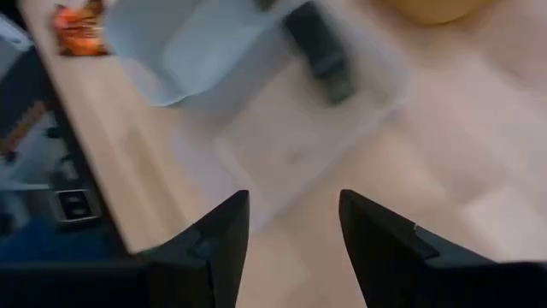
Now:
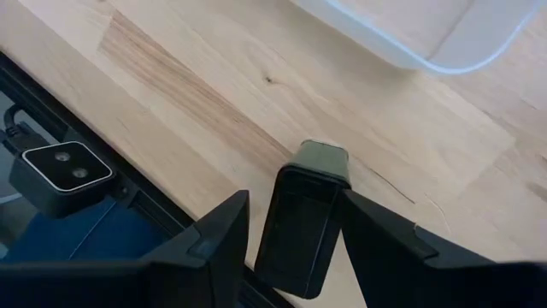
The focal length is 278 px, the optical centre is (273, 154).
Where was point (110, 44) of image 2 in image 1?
[125, 141]
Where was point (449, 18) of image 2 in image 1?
[286, 194]
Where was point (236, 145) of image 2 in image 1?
[168, 223]
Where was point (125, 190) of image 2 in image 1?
[102, 227]
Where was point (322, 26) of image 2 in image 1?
[227, 174]
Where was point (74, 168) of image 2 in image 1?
[77, 207]
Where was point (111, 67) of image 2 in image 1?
[121, 153]
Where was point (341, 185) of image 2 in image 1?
on the gripper
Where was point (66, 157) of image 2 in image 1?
[75, 200]
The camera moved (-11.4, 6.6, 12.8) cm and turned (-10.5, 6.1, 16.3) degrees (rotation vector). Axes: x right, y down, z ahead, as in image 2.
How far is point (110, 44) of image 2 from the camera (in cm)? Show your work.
In image 1: (125, 141)
Lens distortion: small
Corrected for the turn = (125, 141) rotated by (10.5, -6.1, -16.3) degrees = (78, 137)
Parallax in y = 137 − 44 = 93 px
Pixels from centre = 137 − 154 = -17 px
Depth = (focal length × move down − pixels from centre × move ahead) ÷ parallax = (278 × 6.6 − (-17) × 12.8) ÷ 93 = (1834.8 − (-217.6)) ÷ 93 = 2052.4 ÷ 93 = 22.1 cm
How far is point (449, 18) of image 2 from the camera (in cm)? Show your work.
In image 1: (286, 194)
Lens distortion: small
Corrected for the turn = (286, 194) rotated by (10.5, -6.1, -16.3) degrees = (260, 142)
Parallax in x = 260 − 449 = -189 px
Pixels from centre = 260 − 273 = -13 px
Depth = (focal length × move right − pixels from centre × move ahead) ÷ parallax = (278 × (-11.4) − (-13) × 12.8) ÷ (-189) = (-3169.2 − (-166.4)) ÷ (-189) = -3002.8 ÷ (-189) = 15.9 cm
